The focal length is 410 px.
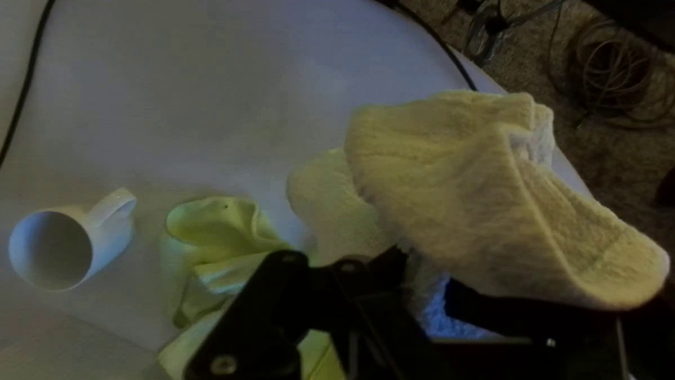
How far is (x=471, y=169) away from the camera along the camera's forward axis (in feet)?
0.40

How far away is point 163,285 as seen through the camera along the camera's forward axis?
1.685 ft

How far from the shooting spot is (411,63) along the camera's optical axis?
473mm

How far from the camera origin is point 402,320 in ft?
0.31

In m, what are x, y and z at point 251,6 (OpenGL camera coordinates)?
(-0.097, 0.207, -0.467)

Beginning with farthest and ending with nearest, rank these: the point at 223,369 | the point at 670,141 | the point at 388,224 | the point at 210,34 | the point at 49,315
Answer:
the point at 670,141, the point at 49,315, the point at 210,34, the point at 388,224, the point at 223,369

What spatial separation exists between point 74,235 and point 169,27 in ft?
0.84

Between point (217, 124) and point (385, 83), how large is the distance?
0.662 ft

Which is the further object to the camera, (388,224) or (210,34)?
(210,34)

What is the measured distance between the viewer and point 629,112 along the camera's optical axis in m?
1.18

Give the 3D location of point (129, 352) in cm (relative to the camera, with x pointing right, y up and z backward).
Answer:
(-25.3, -19.8, -50.7)

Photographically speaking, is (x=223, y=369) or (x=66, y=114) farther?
(x=66, y=114)

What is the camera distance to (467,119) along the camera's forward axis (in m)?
0.14

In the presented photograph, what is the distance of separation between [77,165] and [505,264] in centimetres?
53.0

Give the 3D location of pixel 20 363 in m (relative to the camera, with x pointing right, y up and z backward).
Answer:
(-0.314, -0.172, -0.416)

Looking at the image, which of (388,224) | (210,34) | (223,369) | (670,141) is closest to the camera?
(223,369)

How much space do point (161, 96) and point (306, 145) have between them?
176 mm

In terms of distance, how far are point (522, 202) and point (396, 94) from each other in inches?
15.19

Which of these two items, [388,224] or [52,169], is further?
[52,169]

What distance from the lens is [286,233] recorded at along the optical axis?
50.2cm

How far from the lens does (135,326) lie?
52.1cm

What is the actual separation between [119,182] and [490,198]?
0.49 meters

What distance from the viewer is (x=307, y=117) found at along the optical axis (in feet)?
1.58
